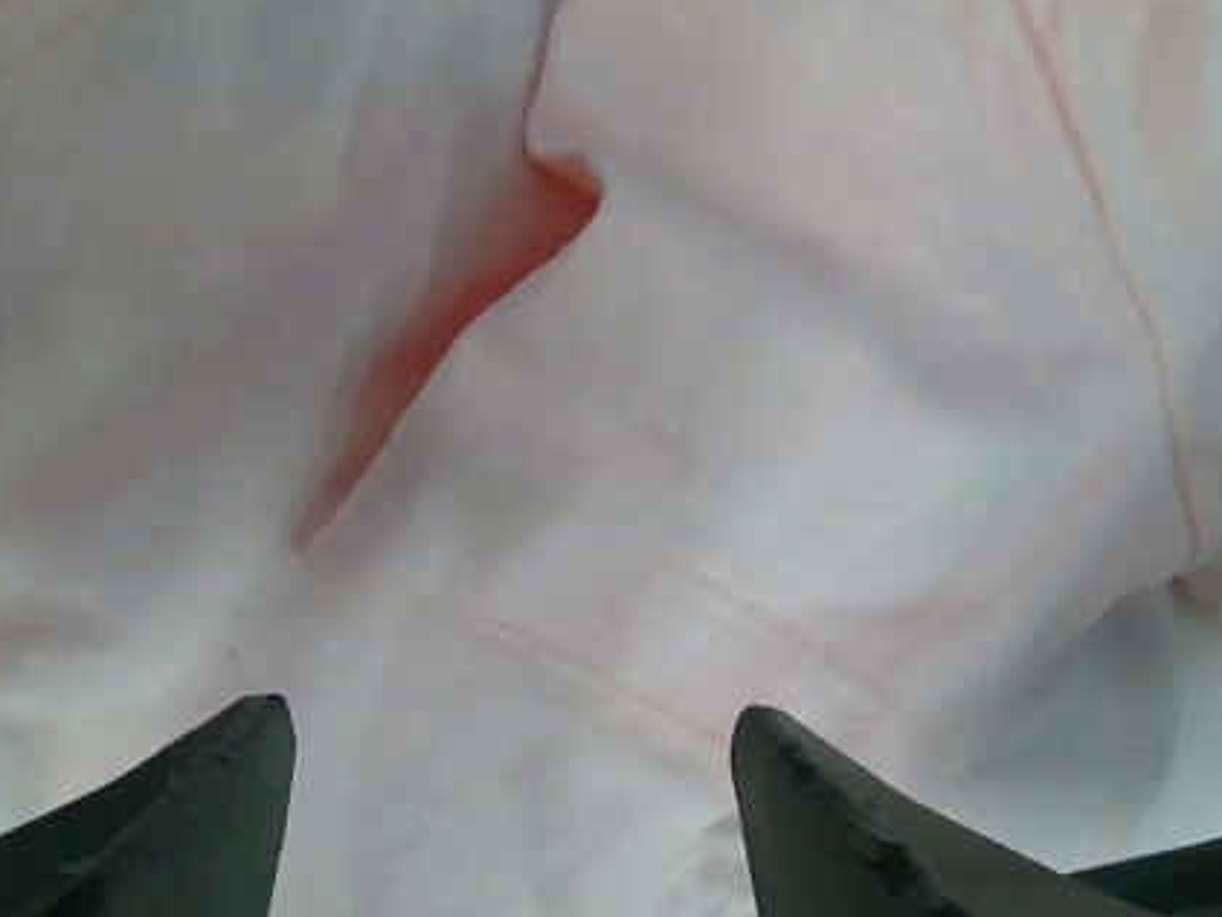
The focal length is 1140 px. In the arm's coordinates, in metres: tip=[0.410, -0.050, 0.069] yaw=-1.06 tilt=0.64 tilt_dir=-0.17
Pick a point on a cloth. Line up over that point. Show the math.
Cloth: pixel (518, 323)
Spot straight below the gripper: (374, 578)
Offset right in the picture ≈ 0.026 m
Offset up in the picture ≈ 0.043 m
Picture right, in the arm's axes = (cos(yaw), sin(yaw)) = (cos(-1.06), sin(-1.06)) = (0.489, -0.872)
Picture up, in the arm's axes = (-sin(yaw), cos(yaw)) = (0.872, 0.489)
Move = offset right × picture right + offset up × picture up = 0.026 × (0.489, -0.872) + 0.043 × (0.872, 0.489) = (0.050, -0.002) m
New position = tip + move = (0.410, -0.050) + (0.050, -0.002) = (0.460, -0.052) m
Length of the move = √(0.050² + (-0.002)²) = 0.050 m
Already lined up (within 0.02 m)? 0.050 ≥ 0.02, so no
